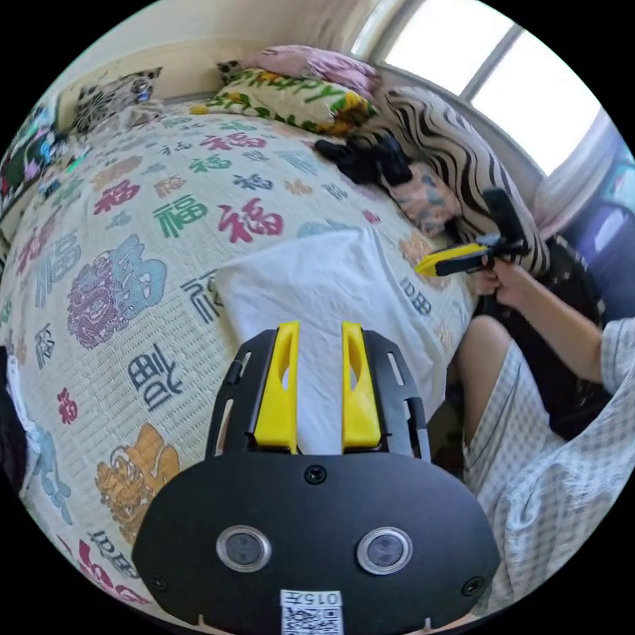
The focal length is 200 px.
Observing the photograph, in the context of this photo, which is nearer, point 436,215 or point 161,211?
point 161,211

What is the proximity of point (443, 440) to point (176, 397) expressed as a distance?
1.076 meters

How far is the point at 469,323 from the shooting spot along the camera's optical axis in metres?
0.396

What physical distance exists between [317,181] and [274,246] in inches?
10.37

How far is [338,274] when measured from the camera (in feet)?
0.970

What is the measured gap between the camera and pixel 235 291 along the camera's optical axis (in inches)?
8.72

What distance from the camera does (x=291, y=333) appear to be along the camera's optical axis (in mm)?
110

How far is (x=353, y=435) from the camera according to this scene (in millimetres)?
61

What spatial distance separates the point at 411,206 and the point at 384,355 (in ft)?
1.882

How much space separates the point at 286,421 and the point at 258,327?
166 millimetres

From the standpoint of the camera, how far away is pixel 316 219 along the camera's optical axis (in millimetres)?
350

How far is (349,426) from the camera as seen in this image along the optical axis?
0.064 m

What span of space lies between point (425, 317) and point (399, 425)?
324 millimetres

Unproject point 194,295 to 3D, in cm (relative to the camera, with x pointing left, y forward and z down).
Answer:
(15.6, 22.4, -2.8)

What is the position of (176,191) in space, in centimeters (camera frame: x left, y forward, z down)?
(27.7, 28.3, -24.5)

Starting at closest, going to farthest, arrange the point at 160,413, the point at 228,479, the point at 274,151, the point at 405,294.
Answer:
the point at 228,479 → the point at 160,413 → the point at 405,294 → the point at 274,151

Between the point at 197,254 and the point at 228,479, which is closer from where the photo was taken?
the point at 228,479

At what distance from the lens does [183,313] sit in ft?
0.690

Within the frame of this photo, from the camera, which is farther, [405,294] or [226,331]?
[405,294]

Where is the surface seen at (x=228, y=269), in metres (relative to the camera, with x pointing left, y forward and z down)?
(0.110, 0.230, -0.059)

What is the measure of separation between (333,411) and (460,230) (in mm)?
656

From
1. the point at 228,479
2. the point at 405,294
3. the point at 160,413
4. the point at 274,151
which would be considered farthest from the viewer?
the point at 274,151

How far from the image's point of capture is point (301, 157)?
0.470 meters
